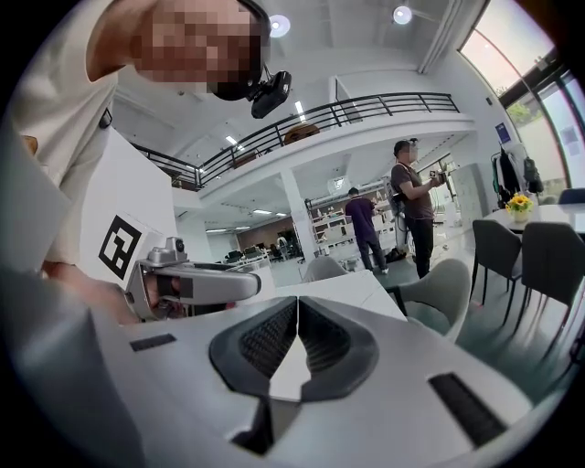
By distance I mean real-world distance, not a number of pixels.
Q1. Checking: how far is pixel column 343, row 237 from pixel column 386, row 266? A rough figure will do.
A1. About 1.0 metres

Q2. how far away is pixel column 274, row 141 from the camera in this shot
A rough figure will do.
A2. About 3.2 metres

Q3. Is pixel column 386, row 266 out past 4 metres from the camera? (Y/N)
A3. N

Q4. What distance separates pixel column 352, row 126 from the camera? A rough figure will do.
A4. About 2.3 metres

